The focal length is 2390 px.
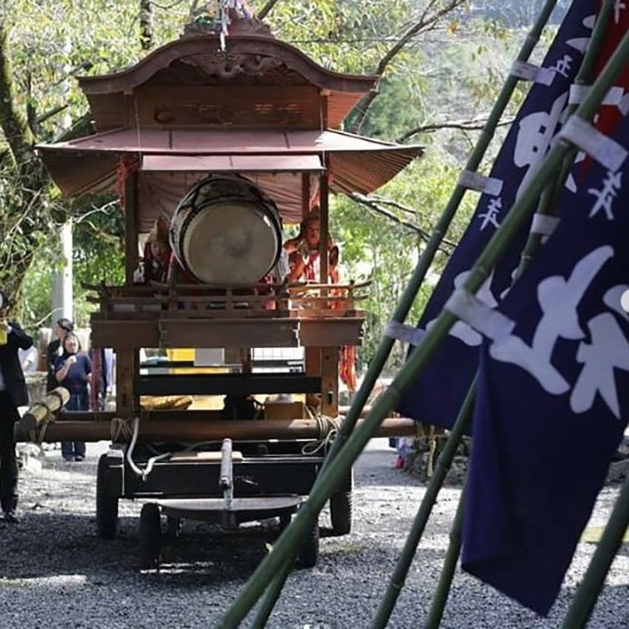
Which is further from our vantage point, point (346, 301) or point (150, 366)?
point (150, 366)

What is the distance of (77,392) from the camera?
82.9 feet

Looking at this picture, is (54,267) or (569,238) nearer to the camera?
(569,238)

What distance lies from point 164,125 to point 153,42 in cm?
818

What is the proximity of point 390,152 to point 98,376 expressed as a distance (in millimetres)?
4019

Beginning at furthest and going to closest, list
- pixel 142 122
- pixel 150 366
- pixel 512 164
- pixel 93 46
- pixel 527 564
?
pixel 93 46 → pixel 150 366 → pixel 142 122 → pixel 512 164 → pixel 527 564

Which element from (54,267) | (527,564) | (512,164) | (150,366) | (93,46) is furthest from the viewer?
(54,267)

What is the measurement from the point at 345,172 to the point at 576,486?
35.8 ft

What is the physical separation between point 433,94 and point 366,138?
30.5 meters

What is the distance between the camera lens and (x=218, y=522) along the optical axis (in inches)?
525

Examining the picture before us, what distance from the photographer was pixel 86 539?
1624 cm

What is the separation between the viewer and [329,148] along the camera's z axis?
45.9 feet

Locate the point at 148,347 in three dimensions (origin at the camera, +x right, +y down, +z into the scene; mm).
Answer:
(-986, 197, 14214)

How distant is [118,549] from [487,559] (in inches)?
417

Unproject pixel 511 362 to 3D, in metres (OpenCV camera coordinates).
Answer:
(0.43, 0.10, 5.16)

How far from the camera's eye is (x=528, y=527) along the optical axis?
5140 millimetres

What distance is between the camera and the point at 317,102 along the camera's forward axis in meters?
14.6

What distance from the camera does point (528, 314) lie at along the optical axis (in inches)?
206

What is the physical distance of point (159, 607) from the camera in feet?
39.9

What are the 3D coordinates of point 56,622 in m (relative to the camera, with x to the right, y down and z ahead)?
(-1.24, 1.48, 11.47)

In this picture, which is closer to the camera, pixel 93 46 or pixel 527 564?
pixel 527 564

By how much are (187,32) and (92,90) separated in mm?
917

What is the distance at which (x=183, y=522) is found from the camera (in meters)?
17.1
